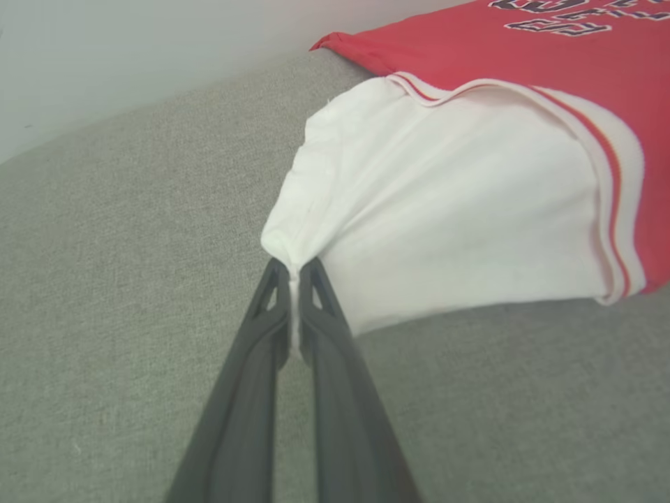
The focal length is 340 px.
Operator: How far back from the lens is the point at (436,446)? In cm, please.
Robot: 13.6cm
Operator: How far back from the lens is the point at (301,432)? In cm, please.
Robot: 14.2cm
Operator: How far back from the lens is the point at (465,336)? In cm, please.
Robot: 15.3cm
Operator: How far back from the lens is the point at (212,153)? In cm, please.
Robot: 23.1cm
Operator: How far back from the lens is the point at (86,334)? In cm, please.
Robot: 17.4cm
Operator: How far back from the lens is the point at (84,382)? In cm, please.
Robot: 16.2cm
